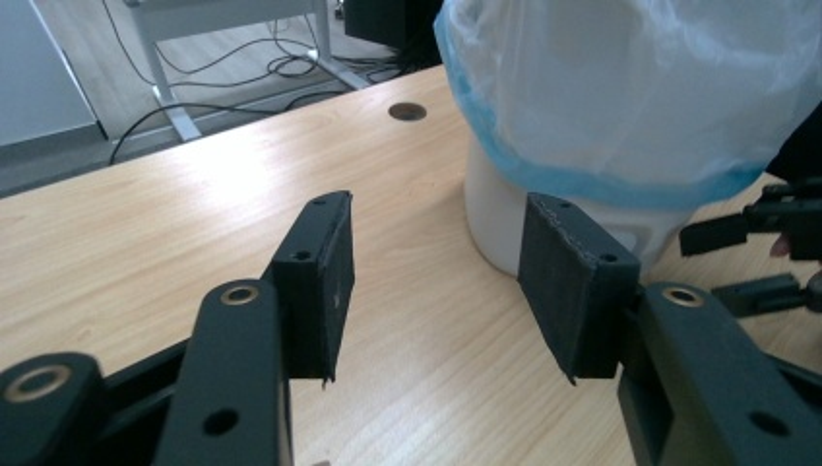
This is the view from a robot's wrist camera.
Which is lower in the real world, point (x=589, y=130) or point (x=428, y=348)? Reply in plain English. Of point (x=589, y=130) and point (x=428, y=348), point (x=428, y=348) is lower.
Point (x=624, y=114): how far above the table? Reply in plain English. Measured up from the table, point (x=624, y=114) is at 0.166m.
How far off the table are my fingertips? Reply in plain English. The fingertips are 0.192m off the table.
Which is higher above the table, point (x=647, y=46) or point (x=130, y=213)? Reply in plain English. The one that's higher is point (x=647, y=46).
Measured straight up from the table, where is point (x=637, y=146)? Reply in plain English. Point (x=637, y=146) is 0.150m above the table.
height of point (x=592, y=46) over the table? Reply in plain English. Measured up from the table, point (x=592, y=46) is at 0.193m.
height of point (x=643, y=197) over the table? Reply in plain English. Relative to the table, the height of point (x=643, y=197) is 0.112m.
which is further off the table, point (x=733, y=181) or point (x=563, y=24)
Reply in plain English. Of point (x=733, y=181) and point (x=563, y=24), point (x=563, y=24) is higher.
